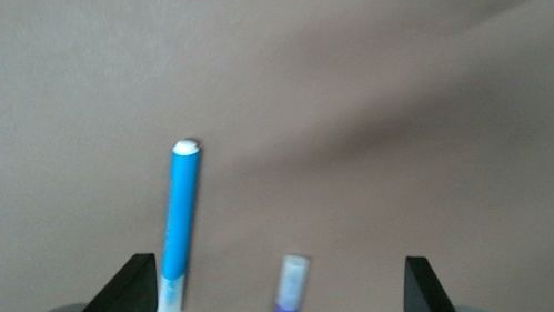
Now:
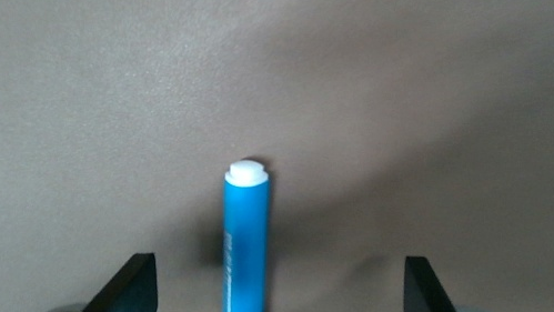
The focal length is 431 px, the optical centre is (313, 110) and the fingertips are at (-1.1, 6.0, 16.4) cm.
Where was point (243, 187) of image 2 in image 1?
[183, 155]
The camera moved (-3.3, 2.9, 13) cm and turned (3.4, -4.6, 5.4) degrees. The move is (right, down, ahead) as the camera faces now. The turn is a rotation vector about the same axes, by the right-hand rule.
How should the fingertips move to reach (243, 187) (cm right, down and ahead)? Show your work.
Same point in image 1: (183, 155)
Lens distortion: small, but the point shifts too little to triangulate reliably
Estimated depth ≈ 15.2 cm
Right of the camera = (x − centre x) × depth / focal length = (243 − 313) × 15.2 / 431 = -2.5 cm
Down from the camera = (y − centre y) × depth / focal length = (187 − 110) × 15.2 / 431 = 2.7 cm
From the fingertips = (right, down, depth) − fingertips = (-2.5, 2.7, 15.2) − (-1.1, 6.0, 16.4) = (-1.4, -3.3, -1.2) cm
Between the fingers? no
